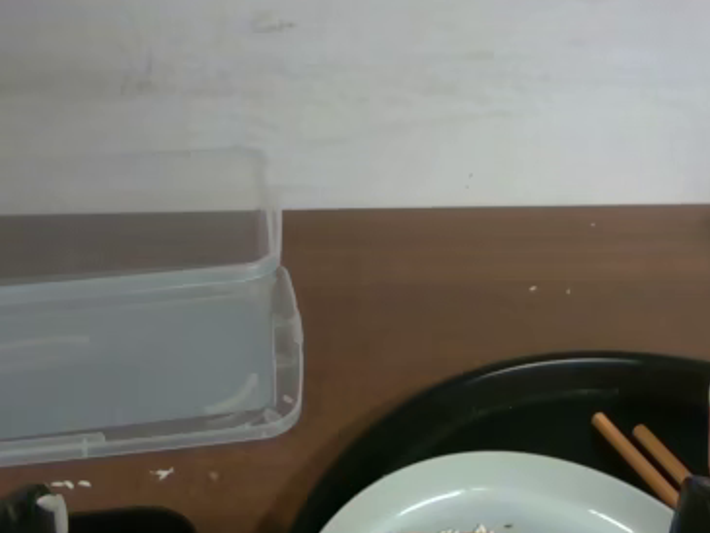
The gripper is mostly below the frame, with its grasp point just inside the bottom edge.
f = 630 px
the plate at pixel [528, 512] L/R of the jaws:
right
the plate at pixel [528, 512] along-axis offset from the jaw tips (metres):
0.149
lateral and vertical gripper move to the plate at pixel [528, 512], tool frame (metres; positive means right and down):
0.074, 0.151
